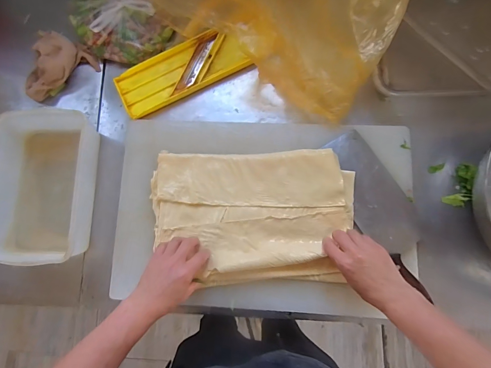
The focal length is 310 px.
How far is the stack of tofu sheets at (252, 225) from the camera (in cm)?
54.6
